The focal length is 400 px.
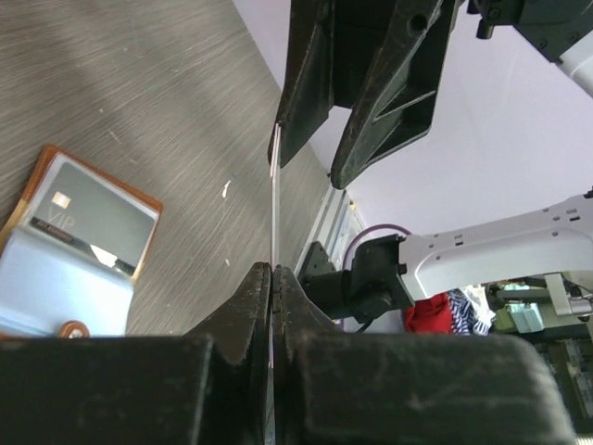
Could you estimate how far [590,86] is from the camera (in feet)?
0.963

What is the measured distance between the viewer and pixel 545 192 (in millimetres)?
706

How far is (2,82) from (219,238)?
23.6 cm

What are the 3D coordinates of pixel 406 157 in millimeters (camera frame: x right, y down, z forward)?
(197, -118, 735)

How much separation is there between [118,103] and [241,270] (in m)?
0.214

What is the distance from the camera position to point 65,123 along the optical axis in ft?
1.017

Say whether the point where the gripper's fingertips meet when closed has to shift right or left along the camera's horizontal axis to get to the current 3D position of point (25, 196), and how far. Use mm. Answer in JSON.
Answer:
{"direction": "left", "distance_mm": 172}

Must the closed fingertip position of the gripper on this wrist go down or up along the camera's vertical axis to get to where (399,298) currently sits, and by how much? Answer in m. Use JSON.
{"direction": "down", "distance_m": 0.068}

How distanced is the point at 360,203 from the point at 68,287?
632 mm

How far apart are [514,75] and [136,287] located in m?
0.608

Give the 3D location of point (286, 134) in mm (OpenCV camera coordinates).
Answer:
(-5, -44, 203)

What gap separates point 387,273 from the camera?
0.461 m

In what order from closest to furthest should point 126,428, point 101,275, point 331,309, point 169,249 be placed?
1. point 126,428
2. point 101,275
3. point 169,249
4. point 331,309

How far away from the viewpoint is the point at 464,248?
43.2cm

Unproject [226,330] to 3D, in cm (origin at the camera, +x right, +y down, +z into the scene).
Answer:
(-1.5, 2.3, 8.3)

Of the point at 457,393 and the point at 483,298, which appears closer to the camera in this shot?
the point at 457,393

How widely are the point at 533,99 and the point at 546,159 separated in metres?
0.108

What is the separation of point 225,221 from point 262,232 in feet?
0.236

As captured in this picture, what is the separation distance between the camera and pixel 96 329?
267mm

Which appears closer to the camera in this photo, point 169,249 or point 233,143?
point 169,249

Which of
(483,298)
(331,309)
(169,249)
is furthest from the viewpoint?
(483,298)

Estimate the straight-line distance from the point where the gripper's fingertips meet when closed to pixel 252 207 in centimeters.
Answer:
36.5

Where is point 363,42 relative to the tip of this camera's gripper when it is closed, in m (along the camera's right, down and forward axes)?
(0.047, -0.118, 0.074)

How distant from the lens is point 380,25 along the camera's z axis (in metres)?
0.214

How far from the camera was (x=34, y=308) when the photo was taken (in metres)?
0.235

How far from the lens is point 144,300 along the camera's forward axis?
32.8 cm

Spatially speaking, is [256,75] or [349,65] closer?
[349,65]
